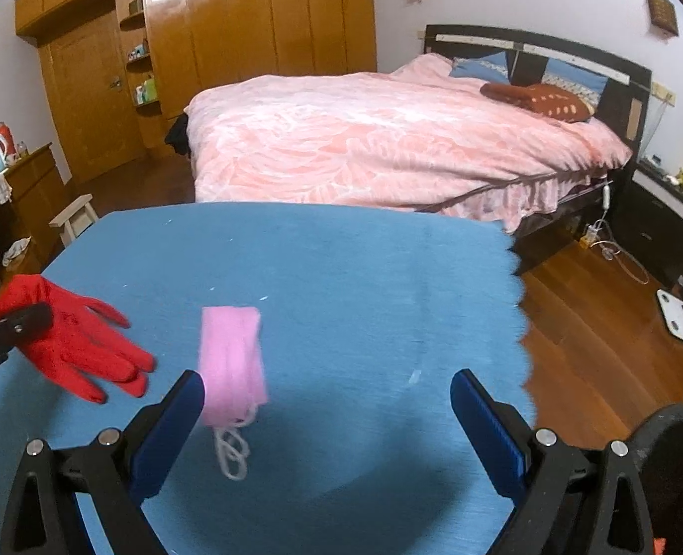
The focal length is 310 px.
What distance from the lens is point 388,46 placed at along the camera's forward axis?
251.4 centimetres

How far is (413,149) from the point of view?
534mm

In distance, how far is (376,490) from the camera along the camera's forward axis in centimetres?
12.7

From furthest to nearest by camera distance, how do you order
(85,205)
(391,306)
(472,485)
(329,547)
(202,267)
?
(85,205)
(202,267)
(391,306)
(472,485)
(329,547)

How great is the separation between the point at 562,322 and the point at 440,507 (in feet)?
3.166

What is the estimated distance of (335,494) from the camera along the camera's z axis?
126 millimetres

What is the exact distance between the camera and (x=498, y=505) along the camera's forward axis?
113 mm

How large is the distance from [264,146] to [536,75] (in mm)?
1891

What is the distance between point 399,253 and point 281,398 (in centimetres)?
16.2

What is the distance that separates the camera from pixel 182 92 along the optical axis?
2.115 meters

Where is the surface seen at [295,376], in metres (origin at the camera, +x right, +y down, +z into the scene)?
(-0.029, 0.061, 0.182)

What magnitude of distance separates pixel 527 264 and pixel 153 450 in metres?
1.124

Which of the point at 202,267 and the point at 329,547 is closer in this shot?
the point at 329,547

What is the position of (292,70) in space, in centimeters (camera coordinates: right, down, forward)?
(-45.8, -205.2, 247.9)

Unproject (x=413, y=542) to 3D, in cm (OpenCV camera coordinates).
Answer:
(3.7, 12.8, 10.3)

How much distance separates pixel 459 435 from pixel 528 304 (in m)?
0.908

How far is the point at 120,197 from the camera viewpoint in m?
1.832

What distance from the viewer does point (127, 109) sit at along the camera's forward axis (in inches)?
87.11

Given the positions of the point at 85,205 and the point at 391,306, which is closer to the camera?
the point at 391,306

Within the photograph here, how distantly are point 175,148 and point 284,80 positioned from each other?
726 mm

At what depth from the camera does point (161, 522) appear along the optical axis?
0.104 metres

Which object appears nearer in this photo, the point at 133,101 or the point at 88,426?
the point at 88,426

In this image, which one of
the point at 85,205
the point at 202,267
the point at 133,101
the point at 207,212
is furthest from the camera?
the point at 133,101
